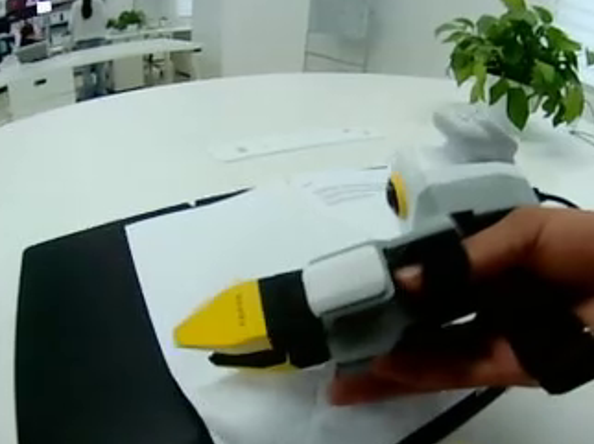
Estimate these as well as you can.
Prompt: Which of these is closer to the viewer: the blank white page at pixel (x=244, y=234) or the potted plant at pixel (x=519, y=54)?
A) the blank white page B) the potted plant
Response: A)

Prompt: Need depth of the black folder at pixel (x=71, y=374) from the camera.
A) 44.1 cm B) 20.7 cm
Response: B)

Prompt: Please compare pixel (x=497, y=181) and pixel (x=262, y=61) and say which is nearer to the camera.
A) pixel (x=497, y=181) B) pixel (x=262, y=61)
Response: A)

